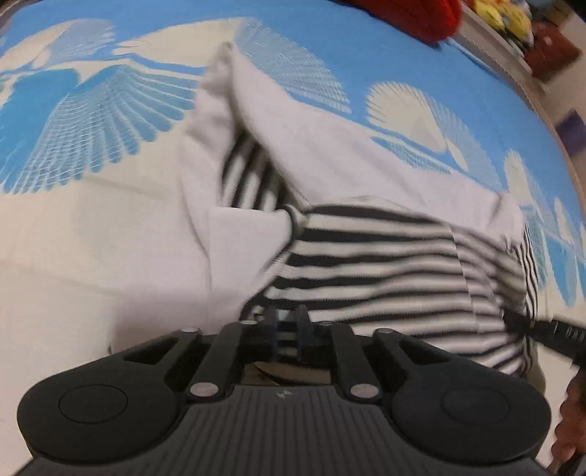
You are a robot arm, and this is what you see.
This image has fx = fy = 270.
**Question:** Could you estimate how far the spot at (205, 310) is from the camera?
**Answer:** Depth: 15.5 cm.

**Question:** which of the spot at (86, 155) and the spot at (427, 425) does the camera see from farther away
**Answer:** That's the spot at (86, 155).

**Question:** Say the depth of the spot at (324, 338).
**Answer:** It's about 9.9 cm away.

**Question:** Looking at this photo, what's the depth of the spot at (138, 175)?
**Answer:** I'd estimate 16.6 cm.

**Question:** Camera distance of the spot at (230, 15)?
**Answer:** Approximately 25.6 cm.

